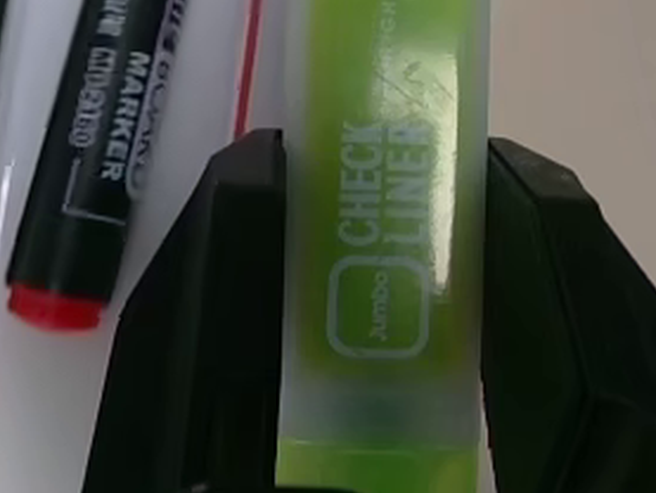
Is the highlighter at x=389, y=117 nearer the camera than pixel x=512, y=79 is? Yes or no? yes
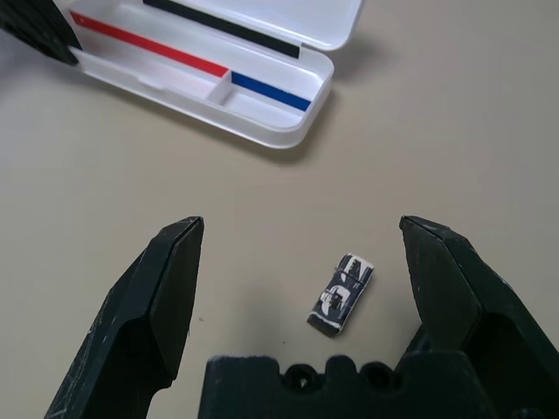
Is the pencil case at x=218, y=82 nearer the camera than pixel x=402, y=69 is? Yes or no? yes
